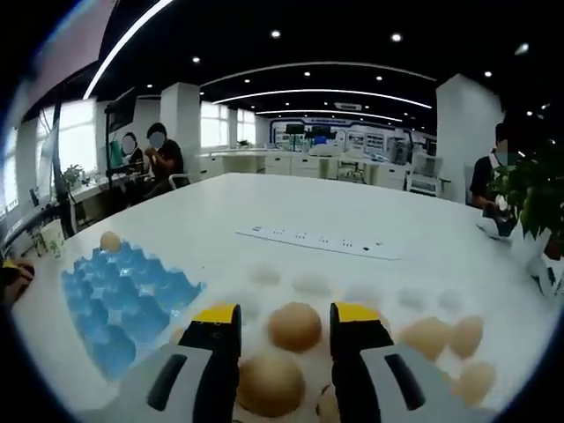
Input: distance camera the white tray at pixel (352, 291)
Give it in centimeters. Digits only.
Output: 20.0
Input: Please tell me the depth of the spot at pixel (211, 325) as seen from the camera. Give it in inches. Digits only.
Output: 2.9
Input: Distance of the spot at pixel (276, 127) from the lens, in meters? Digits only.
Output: 5.804
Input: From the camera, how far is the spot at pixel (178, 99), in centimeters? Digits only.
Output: 290.2
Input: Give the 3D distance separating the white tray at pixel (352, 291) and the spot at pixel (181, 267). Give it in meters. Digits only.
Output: 0.234
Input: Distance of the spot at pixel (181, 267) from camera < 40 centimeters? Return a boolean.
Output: true
